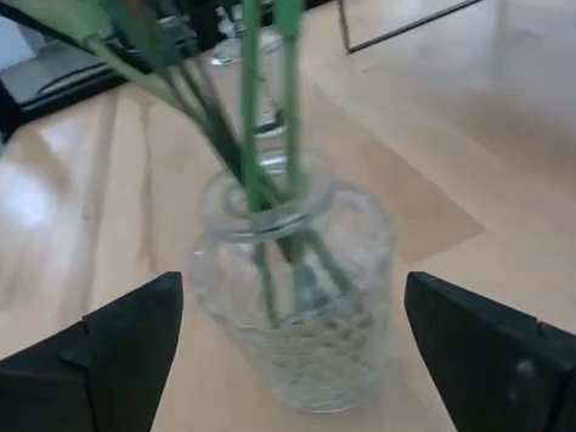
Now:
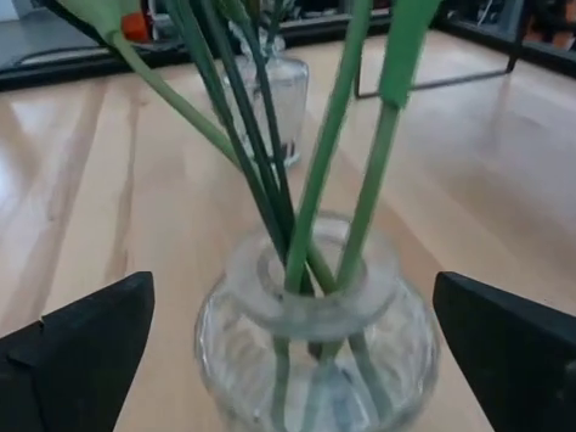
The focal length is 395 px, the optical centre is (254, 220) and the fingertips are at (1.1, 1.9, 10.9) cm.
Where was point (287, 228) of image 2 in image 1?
[238, 161]
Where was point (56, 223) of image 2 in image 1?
[91, 221]
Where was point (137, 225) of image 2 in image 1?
[159, 211]
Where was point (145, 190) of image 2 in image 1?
[162, 178]
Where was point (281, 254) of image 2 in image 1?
[242, 186]
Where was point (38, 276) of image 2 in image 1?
[83, 266]
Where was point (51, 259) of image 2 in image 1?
[92, 252]
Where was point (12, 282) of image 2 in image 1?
[63, 274]
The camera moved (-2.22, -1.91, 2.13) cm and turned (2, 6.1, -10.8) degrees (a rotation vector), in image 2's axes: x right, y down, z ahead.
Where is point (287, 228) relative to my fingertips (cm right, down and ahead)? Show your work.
Match in image 1: (238, 161)
Lens distortion: small
Without the rotation = (238, 161) rotated by (-2, -6.1, 10.8) degrees = (206, 169)
Parallax in x = 206 - 287 = -81 px
Pixels from centre = 206 - 254 = -48 px
Depth = (focal length * move right - pixels from centre * move ahead) / parallax = (395 * (-2.22) - (-48) * 2.13) / (-81) = (-876.9 - (-102.24)) / (-81) = -774.66 / (-81) = 9.6 cm
Right of the camera = (x - centre x) * depth / focal length = (287 - 254) * 9.6 / 395 = 0.8 cm
Down from the camera = (y - centre y) * depth / focal length = (228 - 220) * 9.6 / 395 = 0.2 cm
From the fingertips = (right, down, depth) - fingertips = (0.8, 0.2, 9.6) - (1.1, 1.9, 10.9) = (-0.3, -1.7, -1.3) cm
Between the fingers? no
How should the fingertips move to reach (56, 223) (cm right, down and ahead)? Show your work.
Match in image 1: (91, 221)
Lens distortion: small
Without the rotation = (91, 221) rotated by (-2, -6.1, 10.8) degrees = (41, 199)
Parallax in y = 199 - 223 = -24 px
Pixels from centre = 199 - 220 = -21 px
Depth = (focal length * move down - pixels from centre * move ahead) / parallax = (395 * (-1.91) - (-21) * 2.13) / (-24) = (-754.45 - (-44.73)) / (-24) = -709.72 / (-24) = 29.6 cm
Right of the camera = (x - centre x) * depth / focal length = (56 - 254) * 29.6 / 395 = -14.8 cm
Down from the camera = (y - centre y) * depth / focal length = (223 - 220) * 29.6 / 395 = 0.2 cm
From the fingertips = (right, down, depth) - fingertips = (-14.8, 0.2, 29.6) - (1.1, 1.9, 10.9) = (-15.9, -1.7, 18.7) cm
Between the fingers? no
